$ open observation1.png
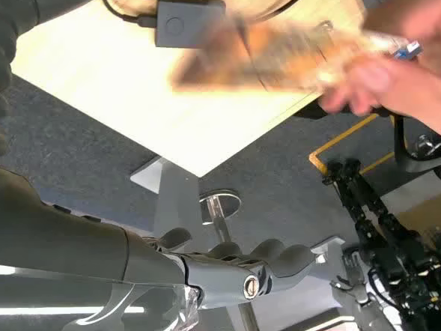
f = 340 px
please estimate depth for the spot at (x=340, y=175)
245.6 cm

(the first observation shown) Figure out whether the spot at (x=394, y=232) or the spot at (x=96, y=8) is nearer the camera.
the spot at (x=96, y=8)

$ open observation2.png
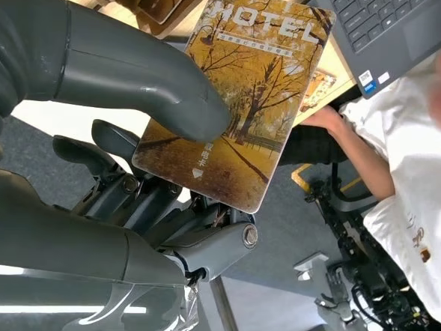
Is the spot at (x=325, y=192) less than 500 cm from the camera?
yes

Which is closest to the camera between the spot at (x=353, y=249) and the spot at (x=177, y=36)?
the spot at (x=177, y=36)

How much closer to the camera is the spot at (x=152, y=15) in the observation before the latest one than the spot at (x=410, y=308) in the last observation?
169.0 cm

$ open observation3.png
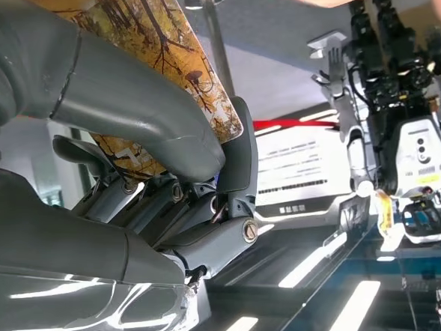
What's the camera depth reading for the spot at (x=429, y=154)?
219.8 cm

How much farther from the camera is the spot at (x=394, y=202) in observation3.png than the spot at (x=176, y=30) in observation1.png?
211.7 cm

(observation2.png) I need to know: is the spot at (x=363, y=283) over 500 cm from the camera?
no

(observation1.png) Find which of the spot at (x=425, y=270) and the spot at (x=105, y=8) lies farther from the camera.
the spot at (x=425, y=270)

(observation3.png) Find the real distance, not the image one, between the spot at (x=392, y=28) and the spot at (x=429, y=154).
86.7 cm

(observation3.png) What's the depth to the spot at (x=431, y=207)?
241.0 cm

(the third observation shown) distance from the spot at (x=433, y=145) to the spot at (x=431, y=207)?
51.4 cm

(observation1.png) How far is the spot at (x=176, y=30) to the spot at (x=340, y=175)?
231.6 cm

